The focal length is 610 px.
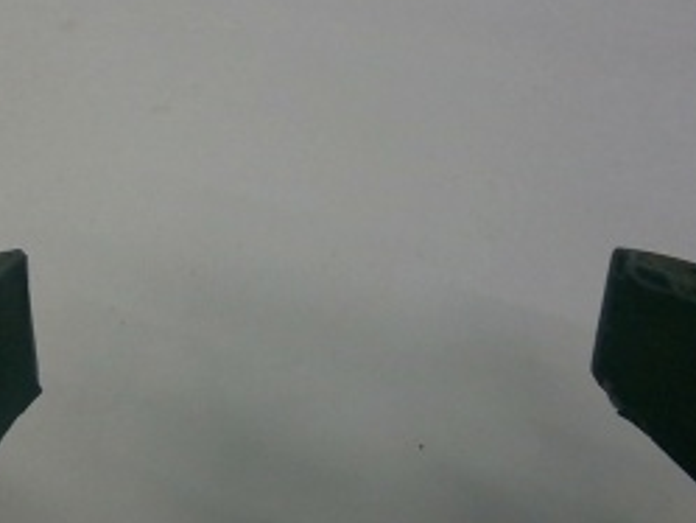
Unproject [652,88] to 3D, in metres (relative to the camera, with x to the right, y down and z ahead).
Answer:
(0.092, -0.054, 0.199)

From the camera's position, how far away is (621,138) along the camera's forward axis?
185 mm

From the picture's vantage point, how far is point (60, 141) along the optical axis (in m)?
0.169

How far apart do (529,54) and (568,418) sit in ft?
0.405

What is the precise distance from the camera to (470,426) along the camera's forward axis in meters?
0.131

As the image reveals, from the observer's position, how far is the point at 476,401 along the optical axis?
0.440 feet

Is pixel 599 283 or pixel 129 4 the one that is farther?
pixel 129 4

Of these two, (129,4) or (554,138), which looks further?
(129,4)

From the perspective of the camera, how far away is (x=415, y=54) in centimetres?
20.3

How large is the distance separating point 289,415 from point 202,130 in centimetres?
9.1

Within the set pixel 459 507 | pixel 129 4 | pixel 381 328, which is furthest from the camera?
pixel 129 4

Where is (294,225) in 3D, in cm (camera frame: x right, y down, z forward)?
(-1.4, -0.9, 15.8)

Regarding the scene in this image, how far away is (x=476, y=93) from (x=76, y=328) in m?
0.135

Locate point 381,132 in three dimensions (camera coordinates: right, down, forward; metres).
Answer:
(0.009, -0.038, 0.180)

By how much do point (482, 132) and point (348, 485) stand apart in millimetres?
108

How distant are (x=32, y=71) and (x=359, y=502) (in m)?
0.167

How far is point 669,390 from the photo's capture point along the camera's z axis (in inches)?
3.39

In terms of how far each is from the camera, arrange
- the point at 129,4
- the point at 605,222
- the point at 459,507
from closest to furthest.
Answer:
1. the point at 459,507
2. the point at 605,222
3. the point at 129,4

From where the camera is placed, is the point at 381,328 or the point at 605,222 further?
the point at 605,222

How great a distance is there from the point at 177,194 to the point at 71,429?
0.067 metres

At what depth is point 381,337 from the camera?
141 millimetres

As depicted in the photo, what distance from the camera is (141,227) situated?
0.153 metres

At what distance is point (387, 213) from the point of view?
0.162 m
